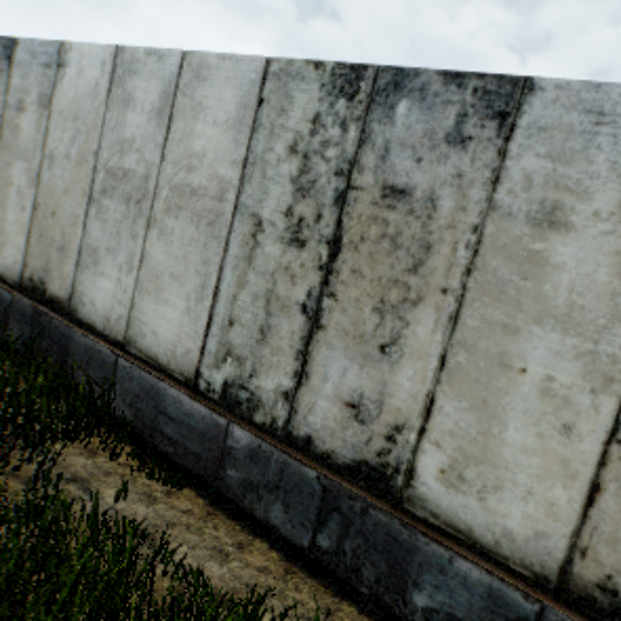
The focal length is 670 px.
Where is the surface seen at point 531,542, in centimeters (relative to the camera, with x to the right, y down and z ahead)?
(135, 141, 387)

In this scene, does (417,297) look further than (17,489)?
No

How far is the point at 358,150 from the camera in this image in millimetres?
5127

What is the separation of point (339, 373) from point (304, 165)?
170 cm

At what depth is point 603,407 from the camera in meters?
3.66

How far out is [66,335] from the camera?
308 inches

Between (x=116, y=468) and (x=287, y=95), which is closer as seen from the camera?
(x=287, y=95)

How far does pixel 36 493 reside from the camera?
17.2ft

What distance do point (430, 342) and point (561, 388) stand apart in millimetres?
981

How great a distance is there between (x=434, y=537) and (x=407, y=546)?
24 centimetres

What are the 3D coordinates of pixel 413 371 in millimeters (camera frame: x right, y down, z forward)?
(724, 428, 4595)

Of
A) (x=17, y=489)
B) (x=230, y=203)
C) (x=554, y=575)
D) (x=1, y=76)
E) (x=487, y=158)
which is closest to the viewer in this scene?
(x=554, y=575)

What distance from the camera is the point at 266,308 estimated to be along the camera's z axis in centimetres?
568

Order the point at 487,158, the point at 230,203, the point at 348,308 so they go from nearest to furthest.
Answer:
the point at 487,158, the point at 348,308, the point at 230,203

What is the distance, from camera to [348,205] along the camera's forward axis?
515cm

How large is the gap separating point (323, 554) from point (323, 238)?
241 centimetres

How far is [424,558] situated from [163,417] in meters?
3.09

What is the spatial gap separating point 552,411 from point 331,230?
7.33 ft

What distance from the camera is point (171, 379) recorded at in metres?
6.49

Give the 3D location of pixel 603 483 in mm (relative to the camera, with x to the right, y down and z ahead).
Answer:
(1672, 983, 3610)

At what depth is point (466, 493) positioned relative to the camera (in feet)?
13.8

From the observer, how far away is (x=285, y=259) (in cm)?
557

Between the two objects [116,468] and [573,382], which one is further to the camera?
[116,468]
